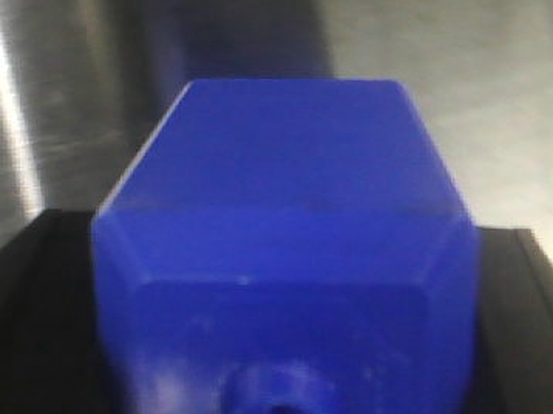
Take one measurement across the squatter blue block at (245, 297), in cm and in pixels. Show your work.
Real size ≈ 4.0 cm
Edges: (98, 297), (474, 297)
Size in pixels = 474 - 98 = 376 px
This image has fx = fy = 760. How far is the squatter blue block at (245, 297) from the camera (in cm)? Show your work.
Depth = focal length × real size / size in pixels = 760 × 4.0 / 376 = 8.1 cm
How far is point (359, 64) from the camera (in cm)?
19.5
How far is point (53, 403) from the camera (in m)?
0.074
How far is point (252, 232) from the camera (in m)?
0.080
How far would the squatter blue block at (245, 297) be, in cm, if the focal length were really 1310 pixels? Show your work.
Depth = focal length × real size / size in pixels = 1310 × 4.0 / 376 = 13.9 cm
